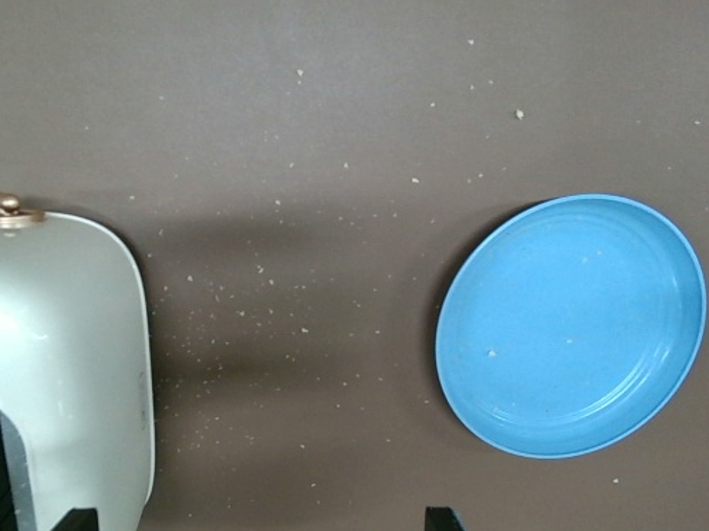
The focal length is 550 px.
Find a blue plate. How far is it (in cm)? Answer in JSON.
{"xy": [570, 330], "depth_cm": 40.5}
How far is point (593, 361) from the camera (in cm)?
41.3
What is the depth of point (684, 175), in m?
0.385
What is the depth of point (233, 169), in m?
0.357
